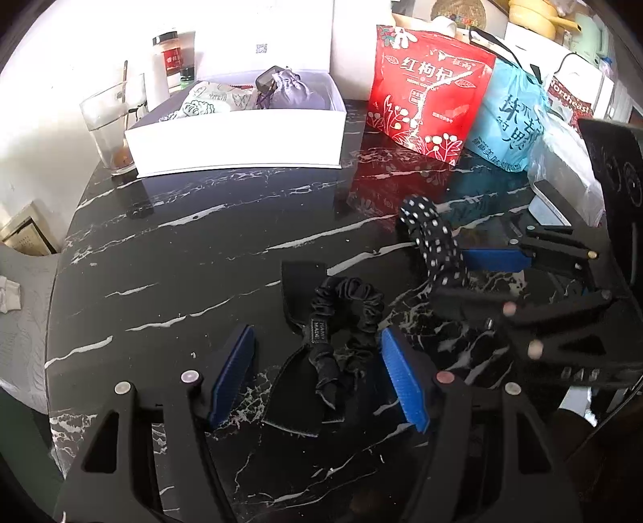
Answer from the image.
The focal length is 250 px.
Hey, which is nearer the camera, the open white cardboard box at (240, 136) or pixel (179, 253)?
=> pixel (179, 253)
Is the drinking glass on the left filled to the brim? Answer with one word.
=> No
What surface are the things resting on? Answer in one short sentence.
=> They are on a glossy black marble-look surface with white veins.
Is it the red printed foil pouch at (430, 100) or the black white-veined marble counter at (193, 250) that's closer to the camera?
=> the black white-veined marble counter
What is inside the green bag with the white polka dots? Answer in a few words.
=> There's no such bag; the polka-dot item is a black fabric piece.
what is the distance from camera to pixel (232, 229) minus the distance to pixel (490, 250)
(Unit: m)
=> approx. 0.036 metres
